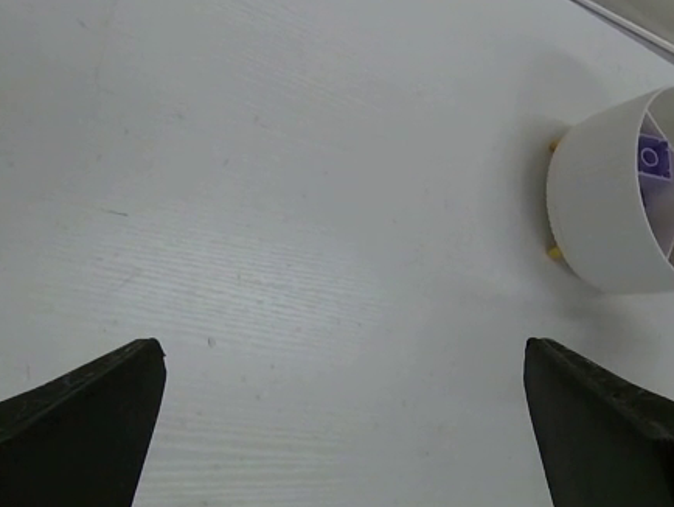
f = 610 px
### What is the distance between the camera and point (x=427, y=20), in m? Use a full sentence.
Measured from the camera, point (x=427, y=20) is 0.446 m away.

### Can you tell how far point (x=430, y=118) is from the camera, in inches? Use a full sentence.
The camera is separated from point (x=430, y=118) by 17.1 in.

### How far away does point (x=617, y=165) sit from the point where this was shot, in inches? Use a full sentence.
Measured from the camera, point (x=617, y=165) is 15.9 in away.

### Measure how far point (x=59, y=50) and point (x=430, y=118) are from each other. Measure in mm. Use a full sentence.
In the real scene, point (x=59, y=50) and point (x=430, y=118) are separated by 238 mm, point to point.

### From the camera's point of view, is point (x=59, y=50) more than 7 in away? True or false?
True.

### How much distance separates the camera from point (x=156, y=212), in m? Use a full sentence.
In this image, the depth of point (x=156, y=212) is roughly 0.327 m.

